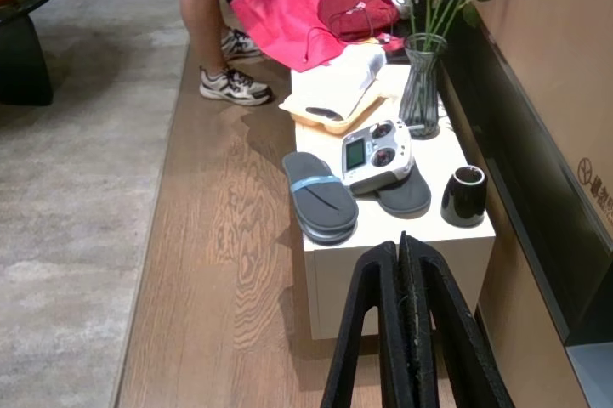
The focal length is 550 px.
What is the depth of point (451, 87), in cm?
142.8
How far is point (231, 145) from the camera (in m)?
1.931
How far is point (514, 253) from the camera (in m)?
1.117
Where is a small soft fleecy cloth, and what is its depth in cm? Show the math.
Pixel: (324, 204)
Edges: (292, 205), (344, 187)
Span in the image = √((344 − 292)² + (205 − 187)²) = 55 px
True span ≈ 11.2 cm
Depth = focal length × true span / span in the image = 550 × 11.2 / 55 = 112.0 cm
